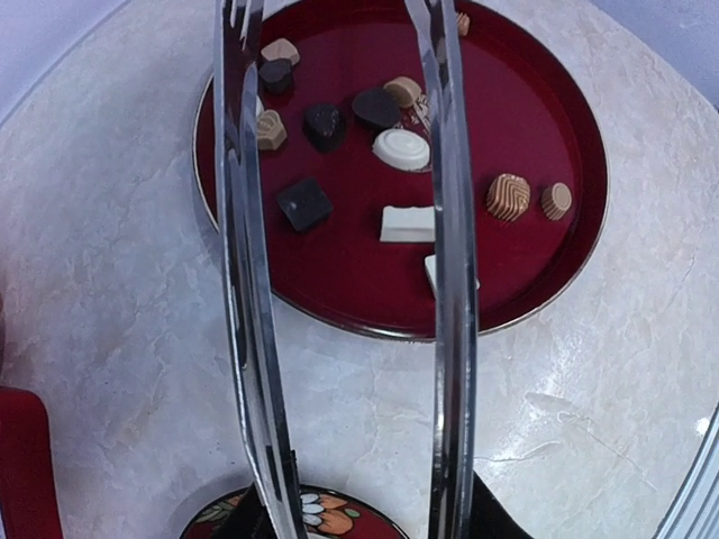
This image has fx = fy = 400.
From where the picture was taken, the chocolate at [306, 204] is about 23.5 cm away.
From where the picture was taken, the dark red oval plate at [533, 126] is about 28.2 cm away.
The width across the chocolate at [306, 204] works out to 2.7 cm.
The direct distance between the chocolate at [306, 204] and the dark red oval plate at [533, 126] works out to 19.1 cm.
